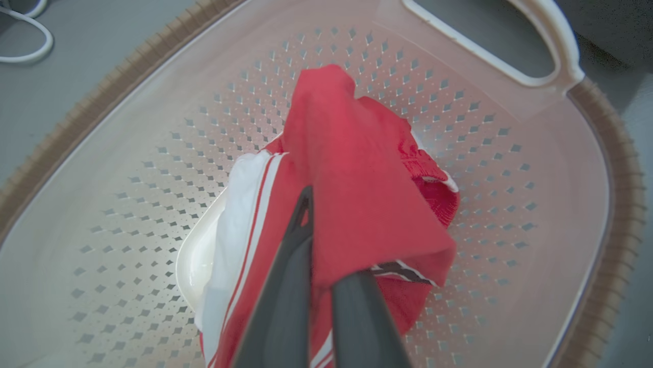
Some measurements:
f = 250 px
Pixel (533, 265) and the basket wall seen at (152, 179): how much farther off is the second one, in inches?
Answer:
1.9 in
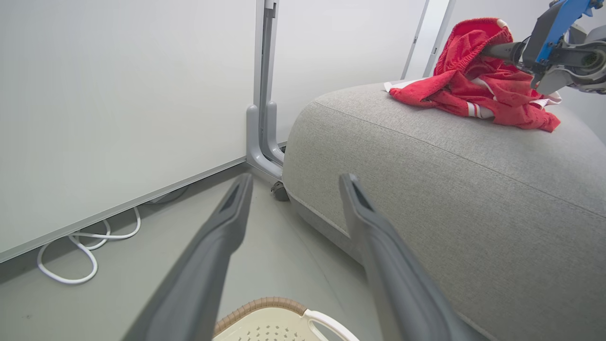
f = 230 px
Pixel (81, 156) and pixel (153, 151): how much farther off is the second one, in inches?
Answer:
4.0 in
